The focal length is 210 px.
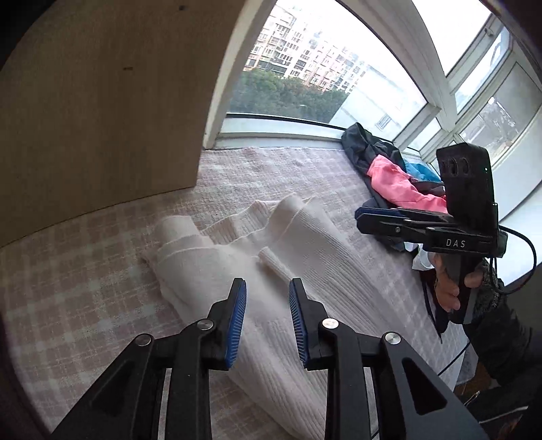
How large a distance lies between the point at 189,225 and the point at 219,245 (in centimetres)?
3.6

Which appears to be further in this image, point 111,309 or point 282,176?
point 282,176

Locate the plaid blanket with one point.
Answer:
(85, 288)

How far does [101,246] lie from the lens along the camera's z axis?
0.510ft

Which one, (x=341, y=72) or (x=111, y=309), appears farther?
(x=341, y=72)

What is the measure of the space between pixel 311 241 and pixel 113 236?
0.212m

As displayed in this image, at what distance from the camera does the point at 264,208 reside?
0.257 meters

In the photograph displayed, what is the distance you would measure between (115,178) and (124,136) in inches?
1.91

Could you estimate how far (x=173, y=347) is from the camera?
0.064 metres

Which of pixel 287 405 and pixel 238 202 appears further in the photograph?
pixel 238 202

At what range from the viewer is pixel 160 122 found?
0.139 metres

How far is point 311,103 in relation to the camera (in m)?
0.371

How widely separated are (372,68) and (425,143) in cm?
111.8

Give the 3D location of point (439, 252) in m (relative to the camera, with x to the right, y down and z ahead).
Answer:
(0.165, 0.024, 0.149)

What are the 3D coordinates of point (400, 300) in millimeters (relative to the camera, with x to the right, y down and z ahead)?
(227, 125, 291)

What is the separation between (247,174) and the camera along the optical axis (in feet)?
0.937

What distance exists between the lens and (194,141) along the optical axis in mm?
182

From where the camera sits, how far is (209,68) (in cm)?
11.9
